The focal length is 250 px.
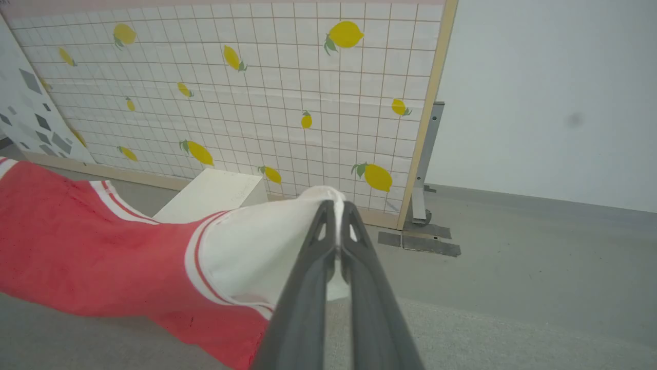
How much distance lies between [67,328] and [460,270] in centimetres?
78.7

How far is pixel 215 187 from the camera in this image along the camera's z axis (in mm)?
801

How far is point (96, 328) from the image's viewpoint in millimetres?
252

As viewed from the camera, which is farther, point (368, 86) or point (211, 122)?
point (211, 122)

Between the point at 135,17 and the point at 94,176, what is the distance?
0.789 m

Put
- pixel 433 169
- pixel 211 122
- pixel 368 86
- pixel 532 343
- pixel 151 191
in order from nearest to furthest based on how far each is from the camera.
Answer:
pixel 532 343 < pixel 368 86 < pixel 211 122 < pixel 433 169 < pixel 151 191

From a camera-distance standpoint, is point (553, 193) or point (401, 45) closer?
point (401, 45)

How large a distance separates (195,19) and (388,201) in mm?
687

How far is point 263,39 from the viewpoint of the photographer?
0.573m

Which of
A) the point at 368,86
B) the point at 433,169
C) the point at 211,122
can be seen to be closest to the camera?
the point at 368,86

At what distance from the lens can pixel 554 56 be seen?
0.600 meters

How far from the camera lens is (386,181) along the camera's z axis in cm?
72.8

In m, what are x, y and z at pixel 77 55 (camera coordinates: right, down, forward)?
(-0.757, -0.385, 0.713)

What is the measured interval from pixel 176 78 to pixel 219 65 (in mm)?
154

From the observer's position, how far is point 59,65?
752 mm

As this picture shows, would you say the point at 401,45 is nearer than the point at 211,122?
Yes

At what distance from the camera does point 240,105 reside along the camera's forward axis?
2.265ft

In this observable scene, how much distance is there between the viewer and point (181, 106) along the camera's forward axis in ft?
2.431

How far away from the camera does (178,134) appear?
2.671 feet

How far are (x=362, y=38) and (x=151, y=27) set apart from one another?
1.736 feet

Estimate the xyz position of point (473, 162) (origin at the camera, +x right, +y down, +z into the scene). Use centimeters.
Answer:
(46.5, -7.0, 81.7)

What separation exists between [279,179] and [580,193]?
0.973 m

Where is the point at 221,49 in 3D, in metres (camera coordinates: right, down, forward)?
(-0.264, -0.327, 0.608)
